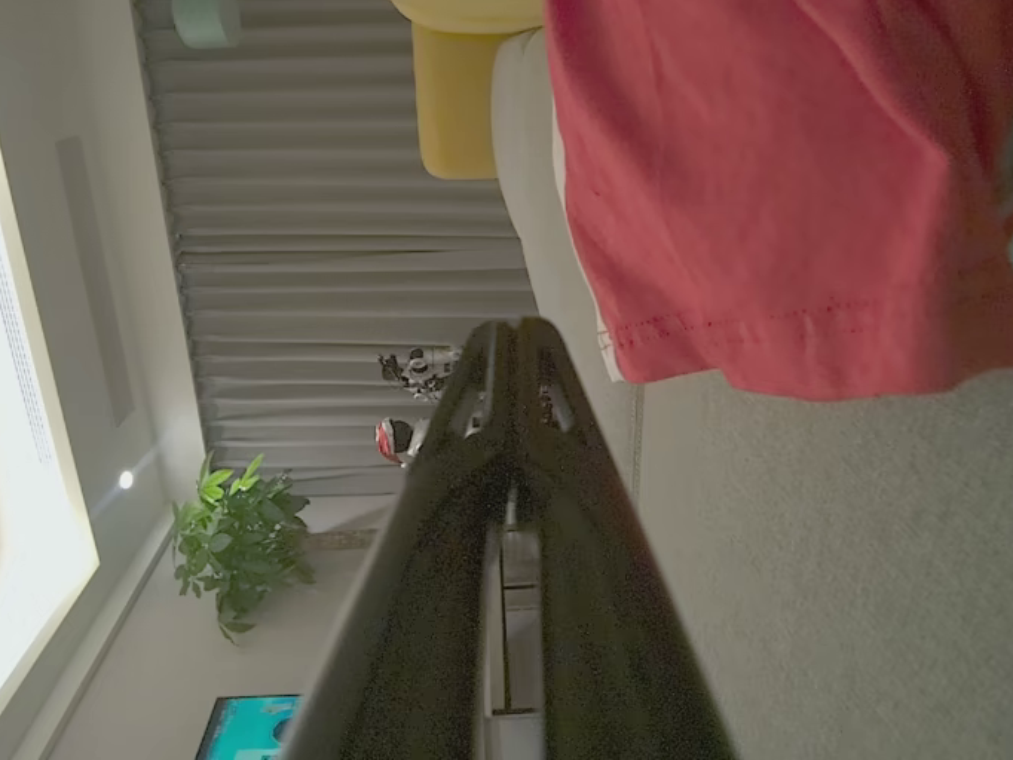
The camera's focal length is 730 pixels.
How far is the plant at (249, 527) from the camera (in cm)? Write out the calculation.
True size: about 70.2 cm
Opposite edges: (179, 580), (293, 495)
Apparent size = sqrt((293 - 179)^2 + (580 - 495)^2) = 142 px
Distance from the camera = focal length * true size / apparent size = 730 * 70.2 / 142 = 360.9 cm
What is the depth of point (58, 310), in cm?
345.8
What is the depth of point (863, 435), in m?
0.209
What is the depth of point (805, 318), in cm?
15.2
